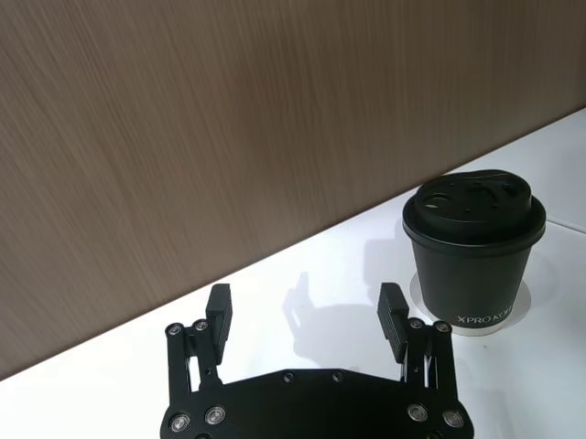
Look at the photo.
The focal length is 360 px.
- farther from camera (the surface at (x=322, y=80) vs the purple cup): Purple cup not found
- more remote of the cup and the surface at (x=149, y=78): The surface at (x=149, y=78)
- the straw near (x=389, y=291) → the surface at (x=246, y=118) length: Not in frame
